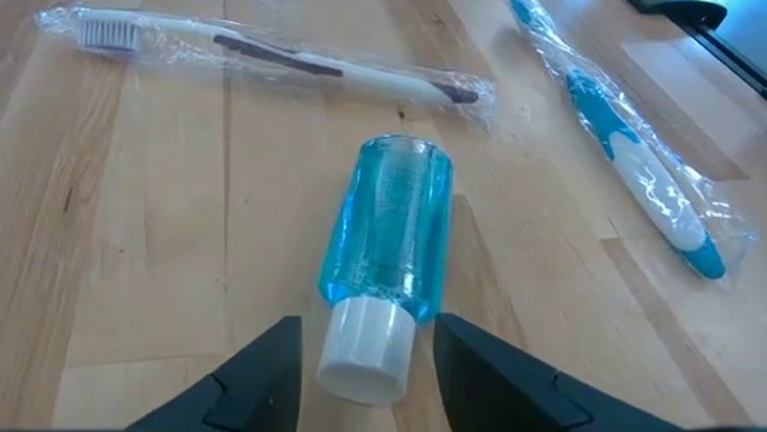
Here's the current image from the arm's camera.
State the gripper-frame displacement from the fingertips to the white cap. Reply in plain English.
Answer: To get to the white cap: 0 cm to the left, 1 cm down and 0 cm back.
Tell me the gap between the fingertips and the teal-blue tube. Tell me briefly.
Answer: It measures 3 cm.
